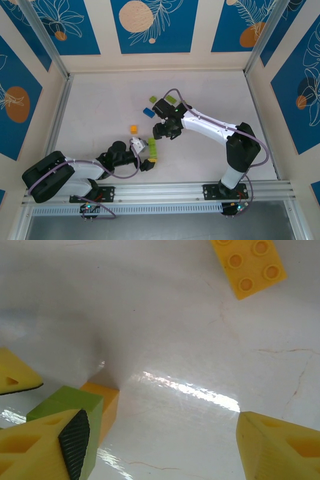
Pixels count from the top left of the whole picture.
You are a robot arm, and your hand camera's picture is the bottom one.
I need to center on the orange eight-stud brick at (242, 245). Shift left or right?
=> Right, no doubt.
